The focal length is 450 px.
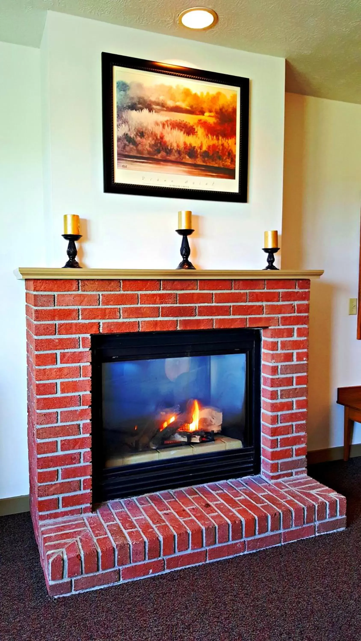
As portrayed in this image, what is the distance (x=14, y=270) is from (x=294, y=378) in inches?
61.6

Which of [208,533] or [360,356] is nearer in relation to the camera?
[208,533]

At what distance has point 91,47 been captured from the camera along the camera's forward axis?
6.72 ft

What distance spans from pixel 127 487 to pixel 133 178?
1508 mm

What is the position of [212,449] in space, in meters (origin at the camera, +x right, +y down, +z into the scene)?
(0.17, 0.69, 2.40)

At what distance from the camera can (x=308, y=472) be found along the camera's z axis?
2854 millimetres

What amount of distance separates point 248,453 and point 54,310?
1302 millimetres

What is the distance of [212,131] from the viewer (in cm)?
229

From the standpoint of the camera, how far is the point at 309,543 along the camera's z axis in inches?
82.6

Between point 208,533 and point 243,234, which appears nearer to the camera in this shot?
point 208,533

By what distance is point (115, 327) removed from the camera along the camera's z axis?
81.2 inches

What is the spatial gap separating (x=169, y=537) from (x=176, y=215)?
1.48m

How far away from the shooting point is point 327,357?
307 centimetres

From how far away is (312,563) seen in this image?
194 centimetres

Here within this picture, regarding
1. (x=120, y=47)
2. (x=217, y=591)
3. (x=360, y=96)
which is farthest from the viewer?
(x=360, y=96)

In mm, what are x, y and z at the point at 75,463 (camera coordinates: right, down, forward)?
(-473, 643, 2020)

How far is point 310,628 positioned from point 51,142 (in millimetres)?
2194

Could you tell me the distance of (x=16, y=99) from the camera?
88.3 inches

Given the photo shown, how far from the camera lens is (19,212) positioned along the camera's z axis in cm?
229

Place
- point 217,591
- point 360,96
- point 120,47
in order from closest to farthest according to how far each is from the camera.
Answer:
point 217,591 → point 120,47 → point 360,96

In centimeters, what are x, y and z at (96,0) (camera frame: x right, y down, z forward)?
(-35, -133, 187)

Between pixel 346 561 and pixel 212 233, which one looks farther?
pixel 212 233

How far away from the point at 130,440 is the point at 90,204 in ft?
3.86
